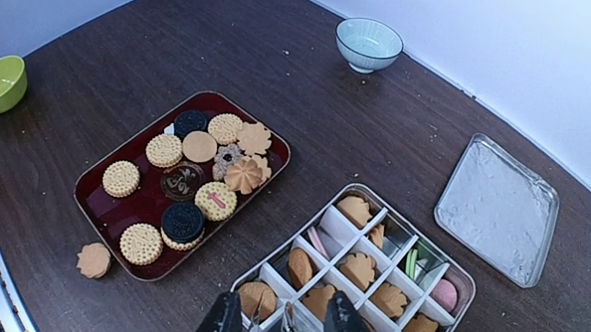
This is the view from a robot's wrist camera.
Carrying the dark red tray at (109, 215) to the brown cookie at (251, 291) means a horizontal move to the right in the frame.
In this photo, the way the leaf-shaped cookie at (388, 297) must go, left or right, to reach the brown cookie at (251, 291) is left.
Vertical direction of the brown cookie at (251, 291) from the dark red tray at (109, 215) in the frame: down
The answer for where the leaf-shaped cookie at (388, 297) is vertically in the image relative to the dark red tray at (109, 215) is down.
